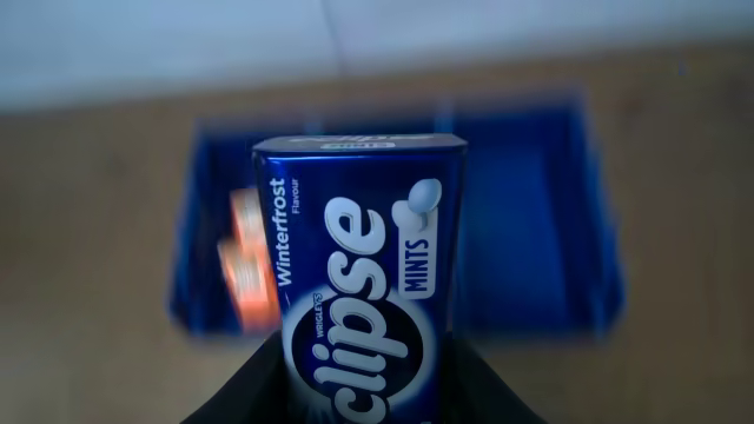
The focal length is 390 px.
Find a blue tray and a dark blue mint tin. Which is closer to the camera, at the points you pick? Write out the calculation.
Blue tray: at (537, 270), depth ≈ 31.0 cm
Dark blue mint tin: at (359, 192), depth ≈ 6.1 cm
Compare the depths: 6.1 < 31.0
Closer to the camera: dark blue mint tin
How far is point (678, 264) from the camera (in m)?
0.302
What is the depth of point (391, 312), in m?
0.065
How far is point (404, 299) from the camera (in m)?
0.065
